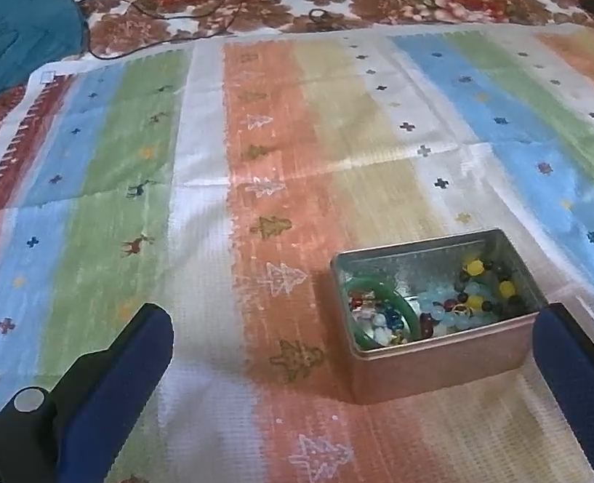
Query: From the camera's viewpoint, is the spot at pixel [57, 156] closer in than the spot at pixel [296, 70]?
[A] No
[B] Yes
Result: [B] Yes
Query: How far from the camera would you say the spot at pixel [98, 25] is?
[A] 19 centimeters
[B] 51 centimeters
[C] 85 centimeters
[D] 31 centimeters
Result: [C] 85 centimeters
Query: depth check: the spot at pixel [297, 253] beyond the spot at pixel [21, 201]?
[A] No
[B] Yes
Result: [A] No
